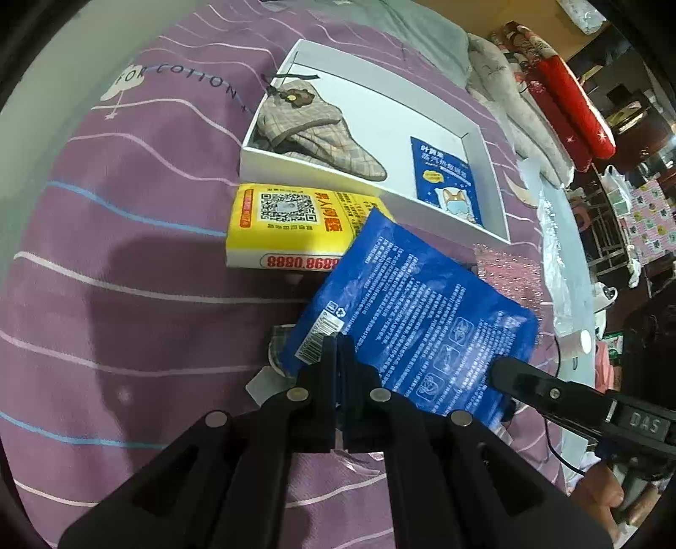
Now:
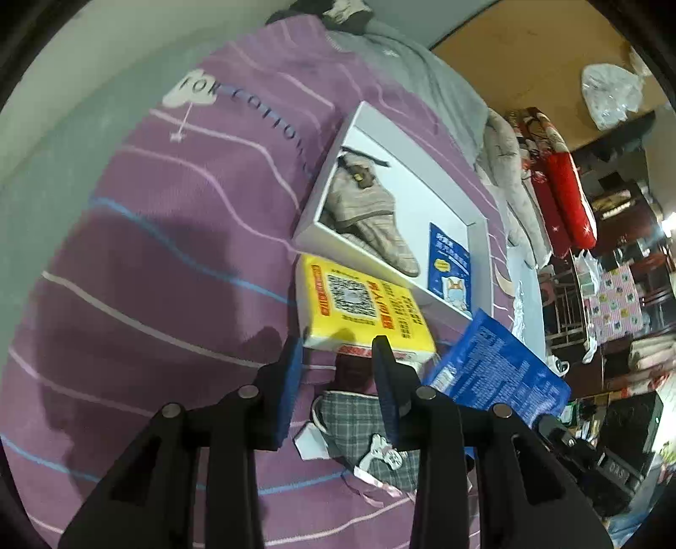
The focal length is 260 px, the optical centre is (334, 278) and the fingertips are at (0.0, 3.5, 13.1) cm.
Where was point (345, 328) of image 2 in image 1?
[270, 236]
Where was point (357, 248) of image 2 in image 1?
[297, 161]
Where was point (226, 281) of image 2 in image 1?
[156, 224]
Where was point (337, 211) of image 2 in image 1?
[267, 131]
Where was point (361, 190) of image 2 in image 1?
[296, 109]
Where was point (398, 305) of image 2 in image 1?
[355, 209]
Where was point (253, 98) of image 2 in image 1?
[176, 66]
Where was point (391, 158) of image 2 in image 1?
[350, 84]
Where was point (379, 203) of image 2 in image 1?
[318, 115]
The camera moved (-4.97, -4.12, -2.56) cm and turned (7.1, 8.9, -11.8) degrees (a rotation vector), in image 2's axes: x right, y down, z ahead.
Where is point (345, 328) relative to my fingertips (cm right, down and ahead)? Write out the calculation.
Match in image 1: (270, 236)
Lens distortion: small
Without the rotation = (270, 236) rotated by (-7.1, -8.9, 11.8) degrees = (234, 250)
Disparity in x = 234 − 345 = -111 px
Pixels from centre = 234 − 334 = -100 px
Depth = (focal length × move right − pixels from centre × move ahead) ÷ disparity = (260 × (-4.97) − (-100) × (-2.56)) ÷ (-111) = (-1292.2 − 256) ÷ (-111) = -1548.2 ÷ (-111) = 13.9 cm
Right of the camera = (x − centre x) × depth ÷ focal length = (345 − 334) × 13.9 ÷ 260 = 0.6 cm
Down from the camera = (y − centre y) × depth ÷ focal length = (328 − 278) × 13.9 ÷ 260 = 2.7 cm
From the fingertips = (right, down, depth) − fingertips = (0.6, 2.7, 13.9) − (0.0, 3.5, 13.1) = (0.6, -0.8, 0.8) cm
Between the fingers? maybe
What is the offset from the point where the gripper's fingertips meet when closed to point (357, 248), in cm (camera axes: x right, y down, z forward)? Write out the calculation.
Match in image 1: (297, 161)
Lens distortion: small
Without the rotation = (297, 161) rotated by (-7.1, -8.9, 11.8) degrees = (279, 186)
Disparity in x = 279 − 357 = -78 px
Pixels from centre = 279 − 334 = -55 px
Depth = (focal length × move right − pixels from centre × move ahead) ÷ disparity = (260 × (-4.97) − (-55) × (-2.56)) ÷ (-78) = (-1292.2 − 140.8) ÷ (-78) = -1433 ÷ (-78) = 18.4 cm
Right of the camera = (x − centre x) × depth ÷ focal length = (357 − 334) × 18.4 ÷ 260 = 1.6 cm
Down from the camera = (y − centre y) × depth ÷ focal length = (248 − 278) × 18.4 ÷ 260 = -2.1 cm
From the fingertips = (right, down, depth) − fingertips = (1.6, -2.1, 18.4) − (0.0, 3.5, 13.1) = (1.6, -5.6, 5.3) cm
Between the fingers? no
